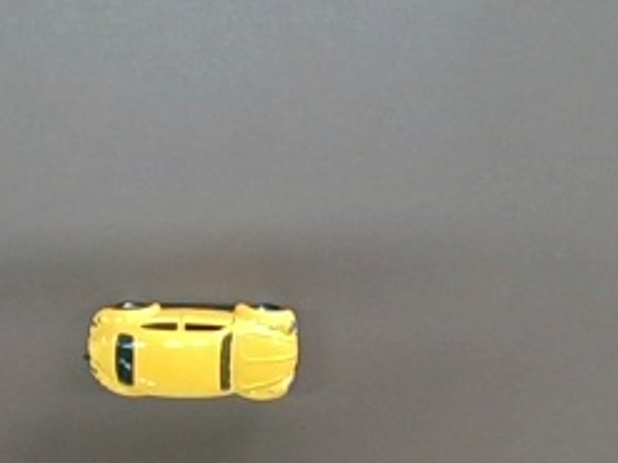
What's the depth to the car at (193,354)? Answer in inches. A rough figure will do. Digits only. 19
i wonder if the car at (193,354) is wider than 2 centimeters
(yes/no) Yes.
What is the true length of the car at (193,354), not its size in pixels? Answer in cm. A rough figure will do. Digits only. 11
